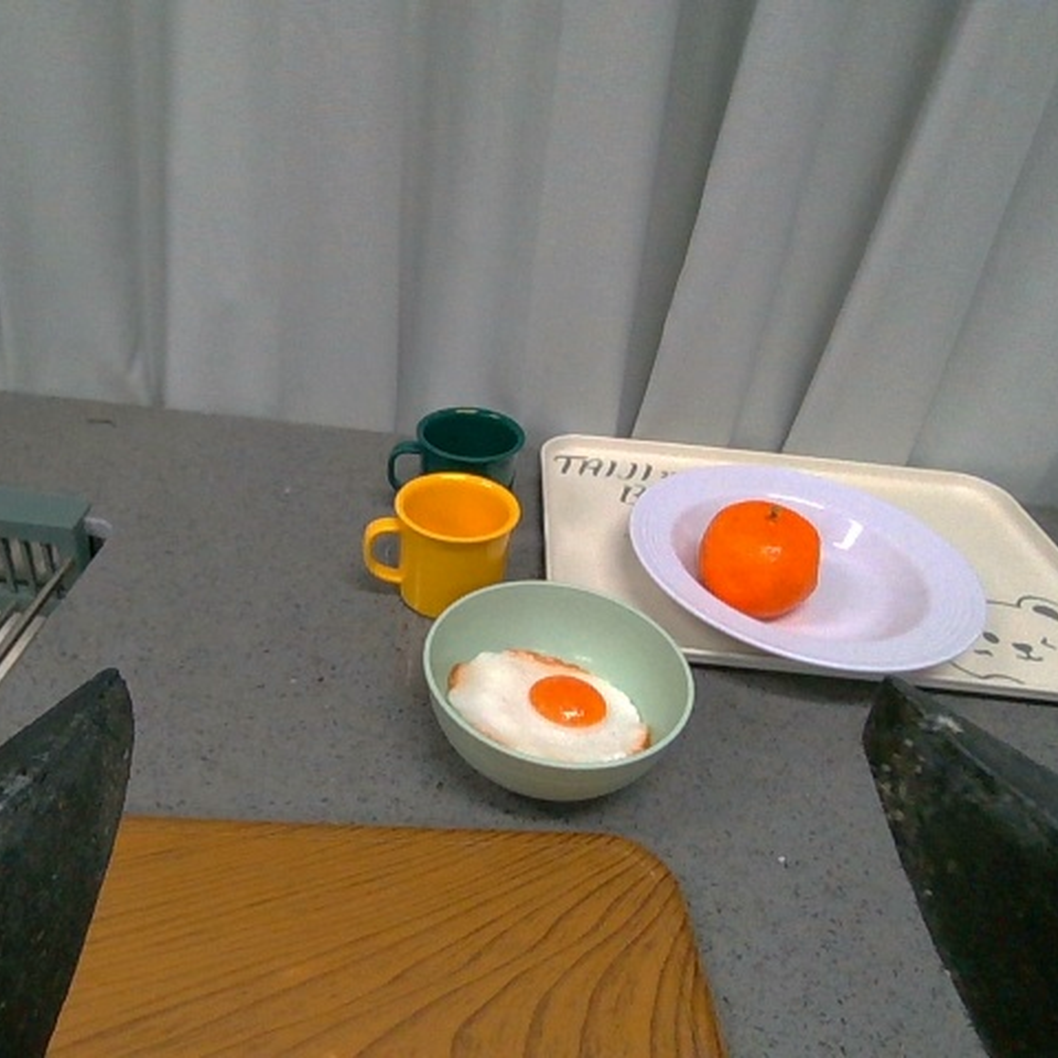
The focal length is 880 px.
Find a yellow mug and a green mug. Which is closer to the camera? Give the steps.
Yellow mug: at (452, 523), depth ≈ 56.1 cm
Green mug: at (459, 439), depth ≈ 64.6 cm
Depths: 56.1 < 64.6
Closer to the camera: yellow mug
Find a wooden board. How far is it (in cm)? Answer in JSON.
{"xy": [243, 937], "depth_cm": 35.0}
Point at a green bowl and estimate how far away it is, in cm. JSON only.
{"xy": [580, 627], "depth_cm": 48.8}
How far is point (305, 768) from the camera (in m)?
0.44
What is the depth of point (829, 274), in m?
0.65
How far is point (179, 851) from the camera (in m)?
0.38
